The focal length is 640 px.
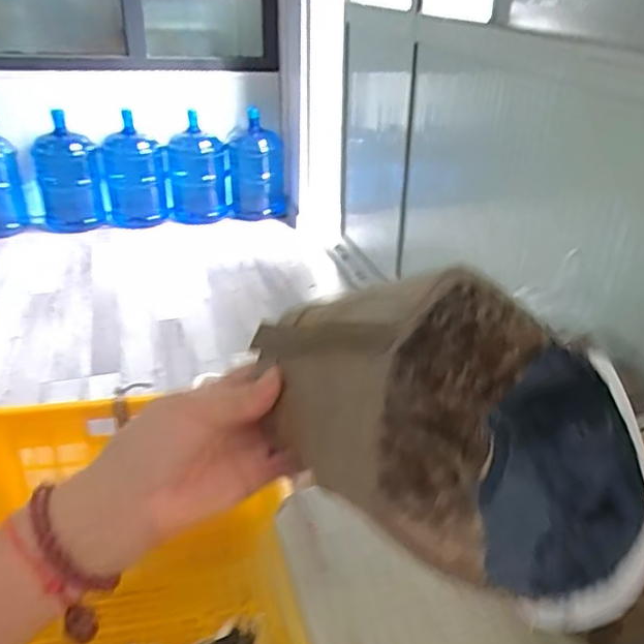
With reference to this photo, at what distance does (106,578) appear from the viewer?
0.342 metres

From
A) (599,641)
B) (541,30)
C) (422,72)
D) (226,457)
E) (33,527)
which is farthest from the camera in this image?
(422,72)

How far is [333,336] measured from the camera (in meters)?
0.343

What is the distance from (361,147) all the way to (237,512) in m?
1.983

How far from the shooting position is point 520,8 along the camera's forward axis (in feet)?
5.213

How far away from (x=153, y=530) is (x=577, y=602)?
0.240 metres

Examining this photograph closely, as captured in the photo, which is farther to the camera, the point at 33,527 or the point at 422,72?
the point at 422,72

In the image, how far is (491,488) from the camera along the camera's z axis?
38.8 cm

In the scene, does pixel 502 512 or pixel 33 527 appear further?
pixel 502 512

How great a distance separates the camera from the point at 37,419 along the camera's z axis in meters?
1.067

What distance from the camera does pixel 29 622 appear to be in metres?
0.332

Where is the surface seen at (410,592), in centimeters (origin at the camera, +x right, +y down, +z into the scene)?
(8.0, 24.4, 56.2)

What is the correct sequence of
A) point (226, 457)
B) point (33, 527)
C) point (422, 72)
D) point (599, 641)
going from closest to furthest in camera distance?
1. point (33, 527)
2. point (226, 457)
3. point (599, 641)
4. point (422, 72)

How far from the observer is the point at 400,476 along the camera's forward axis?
14.16 inches

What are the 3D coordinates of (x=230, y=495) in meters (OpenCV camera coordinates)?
(-0.052, 0.099, 0.365)

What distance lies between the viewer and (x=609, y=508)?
401 mm

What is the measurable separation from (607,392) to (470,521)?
0.425ft

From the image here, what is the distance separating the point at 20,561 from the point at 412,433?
0.726 feet

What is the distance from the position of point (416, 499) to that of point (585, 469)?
5.20 inches

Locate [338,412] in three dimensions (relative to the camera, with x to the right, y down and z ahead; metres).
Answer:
(0.009, 0.046, 0.317)

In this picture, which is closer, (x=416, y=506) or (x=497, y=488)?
(x=416, y=506)

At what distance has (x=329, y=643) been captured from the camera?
51.6 cm

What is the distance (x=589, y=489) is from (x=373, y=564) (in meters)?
0.249
